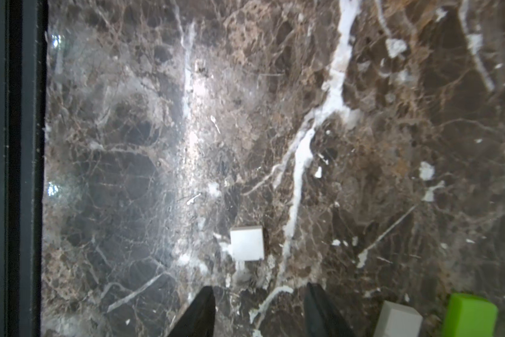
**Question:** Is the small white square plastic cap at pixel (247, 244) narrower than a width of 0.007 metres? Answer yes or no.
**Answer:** No

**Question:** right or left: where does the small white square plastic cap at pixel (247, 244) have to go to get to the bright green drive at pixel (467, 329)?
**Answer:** Right

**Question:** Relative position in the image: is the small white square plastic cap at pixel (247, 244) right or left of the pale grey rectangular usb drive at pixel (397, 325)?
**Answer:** Left

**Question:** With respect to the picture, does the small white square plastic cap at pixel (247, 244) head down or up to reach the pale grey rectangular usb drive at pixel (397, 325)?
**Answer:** Down

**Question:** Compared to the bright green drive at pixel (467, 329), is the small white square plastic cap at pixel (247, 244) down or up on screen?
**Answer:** Up

